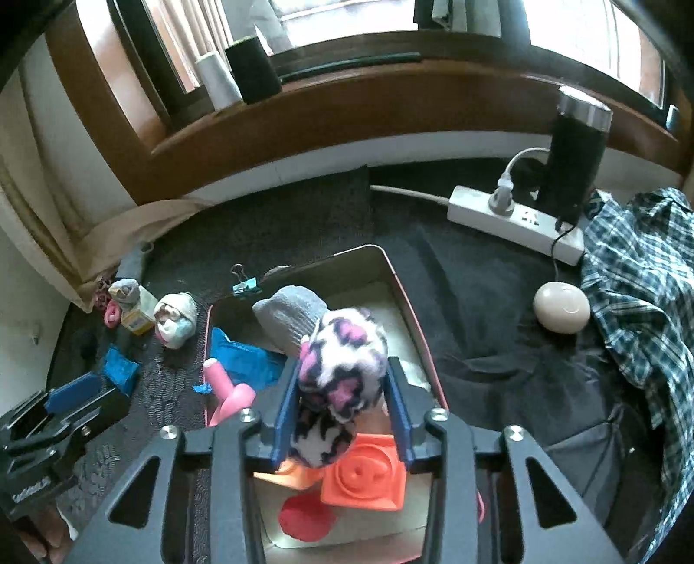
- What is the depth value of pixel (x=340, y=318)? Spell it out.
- eleven centimetres
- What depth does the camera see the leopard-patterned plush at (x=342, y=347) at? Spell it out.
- ten centimetres
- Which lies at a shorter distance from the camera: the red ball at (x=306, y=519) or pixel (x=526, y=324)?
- the red ball at (x=306, y=519)
